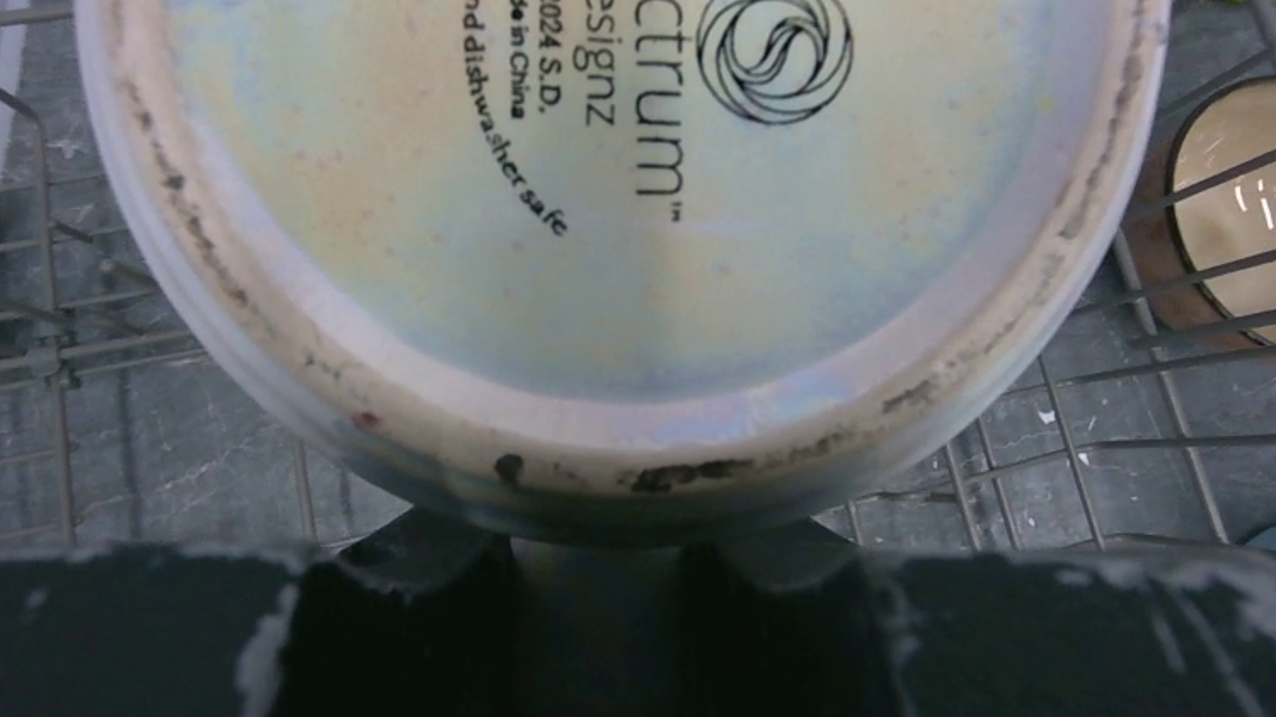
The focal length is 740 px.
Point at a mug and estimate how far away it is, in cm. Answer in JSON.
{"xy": [614, 164], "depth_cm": 6.6}
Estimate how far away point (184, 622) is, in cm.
3.2
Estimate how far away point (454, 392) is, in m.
0.06
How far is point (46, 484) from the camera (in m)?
0.31
